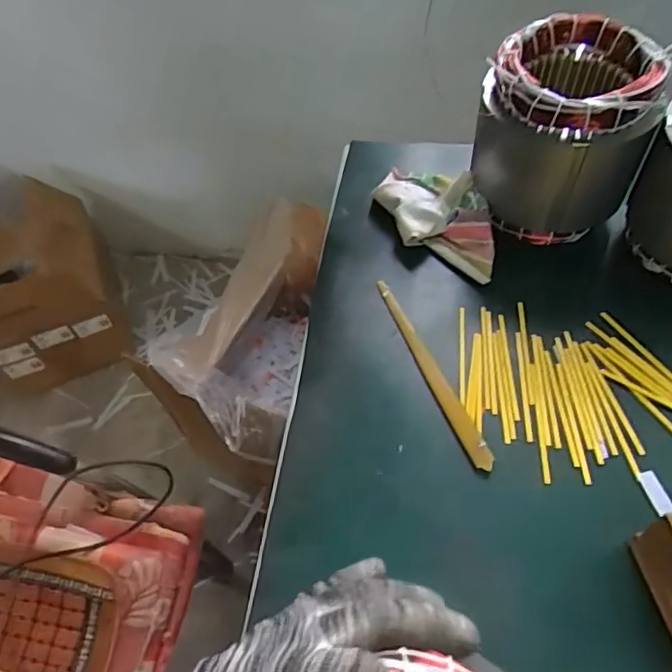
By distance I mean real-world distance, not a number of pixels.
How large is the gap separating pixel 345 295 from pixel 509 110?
22.6cm

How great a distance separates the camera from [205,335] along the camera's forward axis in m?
1.06

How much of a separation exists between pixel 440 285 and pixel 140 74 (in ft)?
3.01

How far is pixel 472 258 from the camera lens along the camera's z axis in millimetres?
560

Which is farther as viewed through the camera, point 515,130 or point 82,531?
point 82,531

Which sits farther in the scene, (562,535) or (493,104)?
(493,104)

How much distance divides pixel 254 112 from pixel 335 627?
106.1 centimetres

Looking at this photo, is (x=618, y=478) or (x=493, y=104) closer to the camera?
(x=618, y=478)

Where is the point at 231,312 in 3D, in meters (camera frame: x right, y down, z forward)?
(-0.199, -0.045, 1.059)

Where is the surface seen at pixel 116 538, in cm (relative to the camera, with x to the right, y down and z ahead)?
(-25.5, 23.5, 64.9)

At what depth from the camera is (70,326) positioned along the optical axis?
124.9 cm

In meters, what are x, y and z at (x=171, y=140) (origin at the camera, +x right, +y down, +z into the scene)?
(-0.370, -0.442, 1.258)

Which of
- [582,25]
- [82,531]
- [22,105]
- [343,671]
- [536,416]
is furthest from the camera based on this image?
[22,105]

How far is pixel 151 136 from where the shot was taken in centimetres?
126.8

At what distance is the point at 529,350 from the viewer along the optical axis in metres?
0.51

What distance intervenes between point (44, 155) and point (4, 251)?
27.1 centimetres

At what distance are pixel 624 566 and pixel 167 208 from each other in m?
1.30

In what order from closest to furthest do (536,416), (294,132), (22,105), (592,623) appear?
(592,623)
(536,416)
(294,132)
(22,105)

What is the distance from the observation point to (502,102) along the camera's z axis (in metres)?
0.50

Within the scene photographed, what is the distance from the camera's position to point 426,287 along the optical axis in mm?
565

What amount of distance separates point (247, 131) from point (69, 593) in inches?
35.46

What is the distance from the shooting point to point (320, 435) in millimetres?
475

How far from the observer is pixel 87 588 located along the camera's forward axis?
1.990 feet
